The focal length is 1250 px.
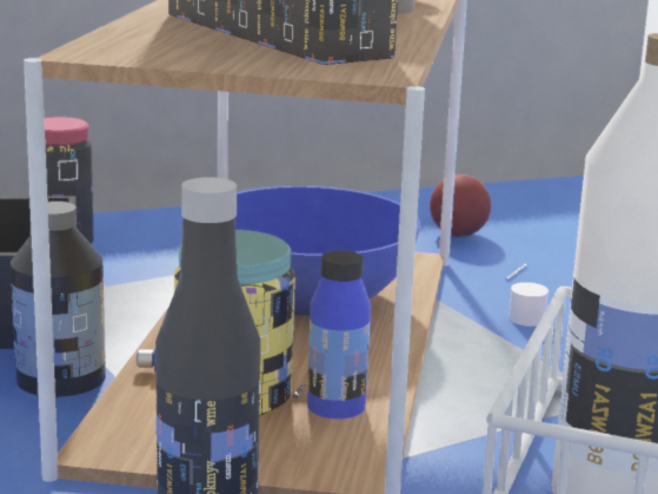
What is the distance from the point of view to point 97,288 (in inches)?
37.53

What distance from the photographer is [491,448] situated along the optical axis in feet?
2.510

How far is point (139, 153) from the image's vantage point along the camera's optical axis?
1507mm

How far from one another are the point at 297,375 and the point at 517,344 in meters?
0.211

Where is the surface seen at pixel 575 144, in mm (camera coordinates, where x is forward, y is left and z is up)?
(1728, -342, 142)

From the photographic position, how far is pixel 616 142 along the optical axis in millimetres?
748

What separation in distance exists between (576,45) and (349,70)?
3.216ft

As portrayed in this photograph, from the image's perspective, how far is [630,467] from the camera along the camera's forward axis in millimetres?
790

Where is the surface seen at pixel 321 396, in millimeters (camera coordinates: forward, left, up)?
(913, 5, -109)

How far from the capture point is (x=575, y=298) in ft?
2.601

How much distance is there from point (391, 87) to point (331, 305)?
0.215m

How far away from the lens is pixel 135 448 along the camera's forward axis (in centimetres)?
86.7

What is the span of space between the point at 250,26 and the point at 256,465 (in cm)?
29.1

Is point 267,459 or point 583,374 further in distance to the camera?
point 267,459

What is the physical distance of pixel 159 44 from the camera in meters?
0.820
